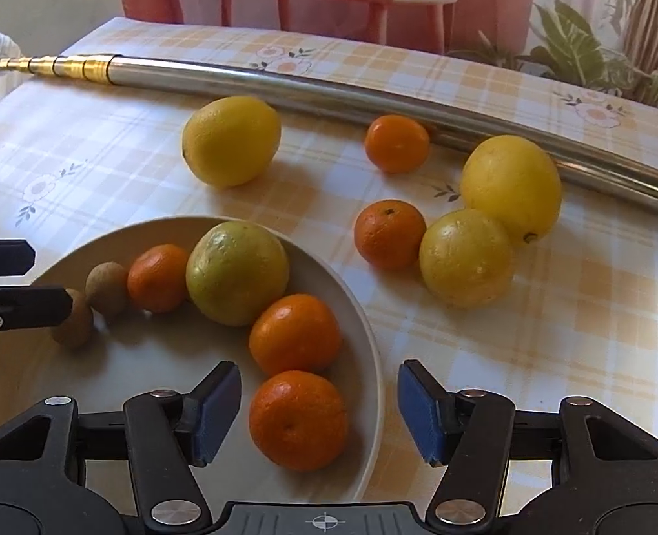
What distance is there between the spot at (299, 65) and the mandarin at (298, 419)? 0.329 m
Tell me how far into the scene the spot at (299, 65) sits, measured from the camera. 0.401 m
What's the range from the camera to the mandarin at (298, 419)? 0.169 m
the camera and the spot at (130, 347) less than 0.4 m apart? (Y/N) Y
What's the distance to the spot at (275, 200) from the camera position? 0.291 m
